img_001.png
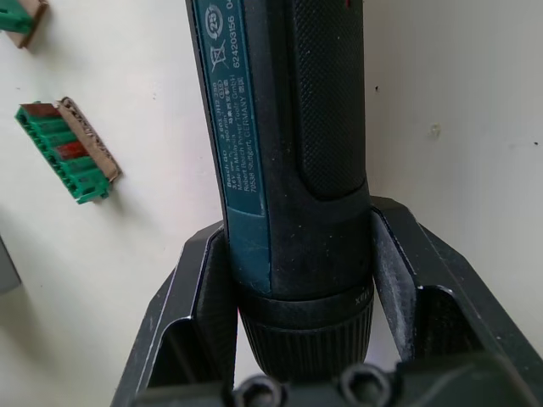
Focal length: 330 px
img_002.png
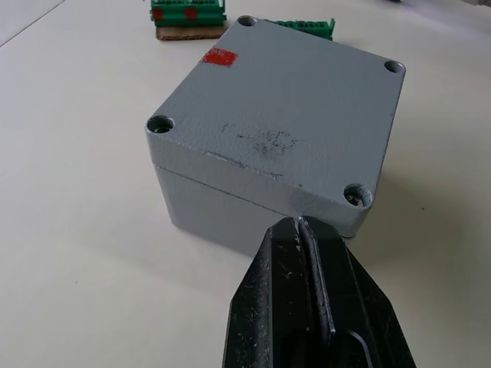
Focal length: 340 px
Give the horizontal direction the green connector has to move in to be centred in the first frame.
right
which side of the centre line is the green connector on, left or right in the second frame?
right
